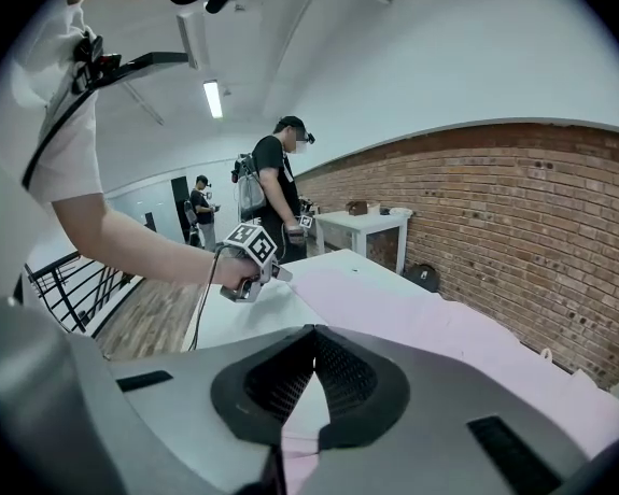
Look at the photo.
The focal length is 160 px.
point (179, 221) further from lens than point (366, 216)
yes
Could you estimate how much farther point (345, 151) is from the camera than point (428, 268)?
about 1.7 ft
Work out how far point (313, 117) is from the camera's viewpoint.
about 6.8 ft
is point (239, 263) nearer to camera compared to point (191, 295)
yes
